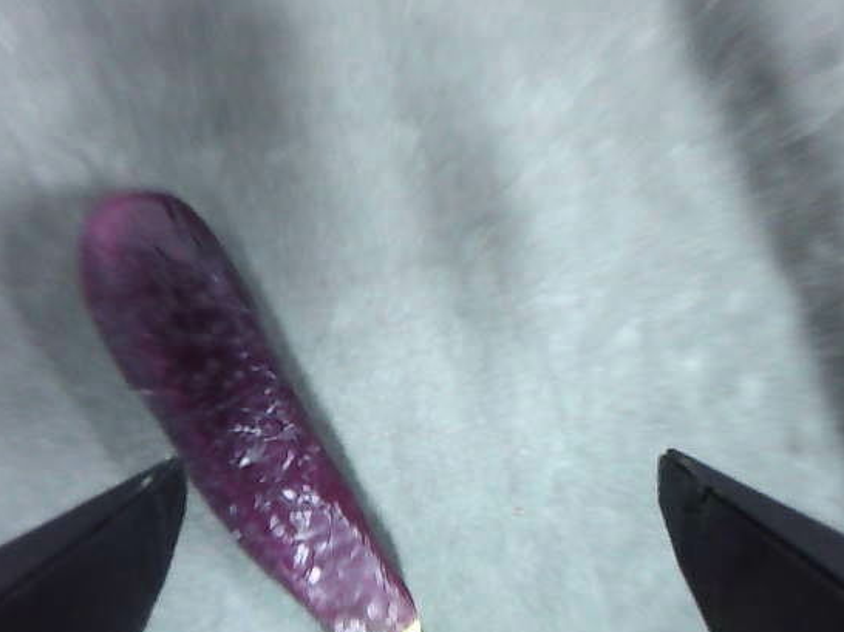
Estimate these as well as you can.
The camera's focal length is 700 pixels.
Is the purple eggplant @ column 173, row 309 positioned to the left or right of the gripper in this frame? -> left
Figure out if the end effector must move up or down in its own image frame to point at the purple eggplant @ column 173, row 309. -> up
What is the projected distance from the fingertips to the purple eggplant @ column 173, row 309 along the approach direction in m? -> 0.065 m
